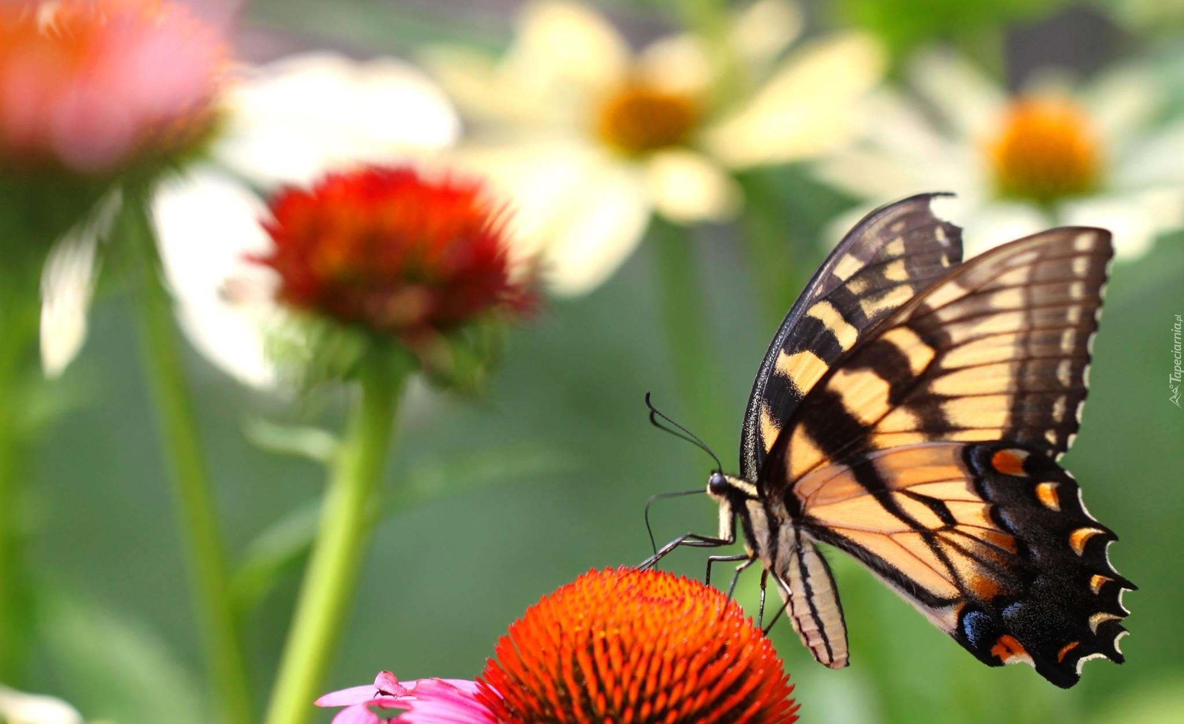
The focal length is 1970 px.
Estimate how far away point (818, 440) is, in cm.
23.9
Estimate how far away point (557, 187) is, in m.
0.334
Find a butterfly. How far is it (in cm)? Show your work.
Location: (934, 443)
Edges: (909, 198), (966, 649)
Span in the image = √((966 − 909)² + (649 − 198)²) = 455 px
Physical span ≈ 5.5 cm
Depth = focal length × physical span / span in the image = 1970 × 5.5 / 455 = 23.8 cm
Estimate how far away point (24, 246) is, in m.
0.232
